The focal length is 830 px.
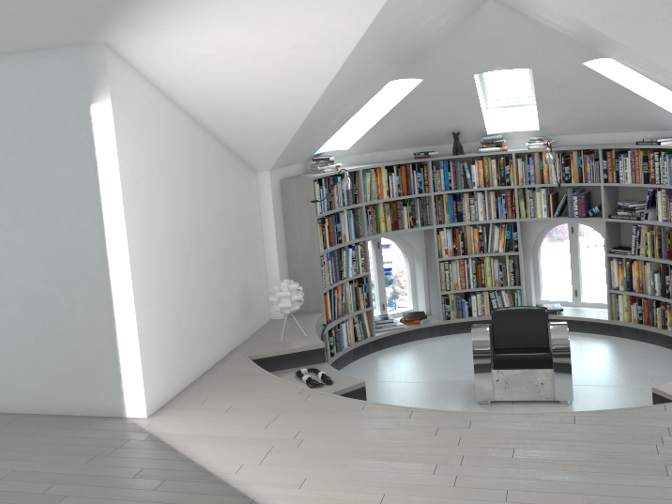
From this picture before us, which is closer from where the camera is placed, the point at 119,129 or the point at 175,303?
the point at 119,129

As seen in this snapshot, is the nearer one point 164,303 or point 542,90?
point 164,303

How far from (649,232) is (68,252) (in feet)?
19.2

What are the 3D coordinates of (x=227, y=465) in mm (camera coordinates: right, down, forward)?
(-644, 1256, 4984)

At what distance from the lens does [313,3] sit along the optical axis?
4872 mm

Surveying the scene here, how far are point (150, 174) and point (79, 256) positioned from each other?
0.78 metres

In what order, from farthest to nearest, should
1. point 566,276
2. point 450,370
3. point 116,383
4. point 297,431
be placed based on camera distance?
point 566,276 → point 450,370 → point 116,383 → point 297,431

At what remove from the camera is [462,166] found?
952 cm

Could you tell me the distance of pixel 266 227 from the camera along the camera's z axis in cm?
815

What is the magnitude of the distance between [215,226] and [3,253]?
1.81 m

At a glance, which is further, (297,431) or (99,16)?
(297,431)

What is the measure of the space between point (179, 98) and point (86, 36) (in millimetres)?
1105

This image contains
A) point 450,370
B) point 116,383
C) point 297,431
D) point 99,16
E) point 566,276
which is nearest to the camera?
point 99,16

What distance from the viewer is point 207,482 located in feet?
15.6

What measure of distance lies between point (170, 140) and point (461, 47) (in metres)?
3.22

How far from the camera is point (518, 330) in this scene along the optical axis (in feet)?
25.8

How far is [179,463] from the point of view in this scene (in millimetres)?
5056

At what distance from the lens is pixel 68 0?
4863 millimetres

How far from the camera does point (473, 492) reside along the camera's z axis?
445 centimetres

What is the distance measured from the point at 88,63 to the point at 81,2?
2.06 ft

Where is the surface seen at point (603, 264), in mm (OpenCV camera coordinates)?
(10016, 425, 32162)

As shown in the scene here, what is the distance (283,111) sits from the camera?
21.4 feet

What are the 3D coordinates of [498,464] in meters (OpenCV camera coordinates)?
(0.89, 1.16, 4.75)
